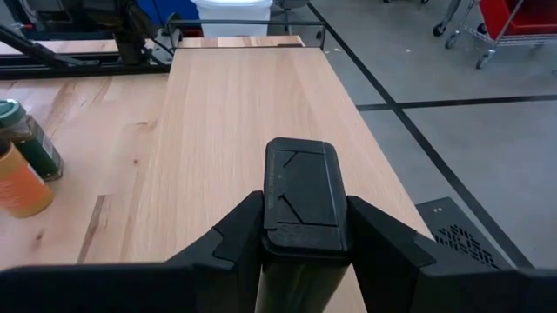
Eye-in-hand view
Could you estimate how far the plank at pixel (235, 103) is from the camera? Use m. ~0.29 metres.
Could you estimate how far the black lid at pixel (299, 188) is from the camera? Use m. ~0.10 metres.
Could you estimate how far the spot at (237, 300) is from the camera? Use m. ~0.06 metres.
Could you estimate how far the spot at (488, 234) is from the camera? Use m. ~1.28 metres.
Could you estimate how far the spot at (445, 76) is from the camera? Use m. ~2.36 metres.
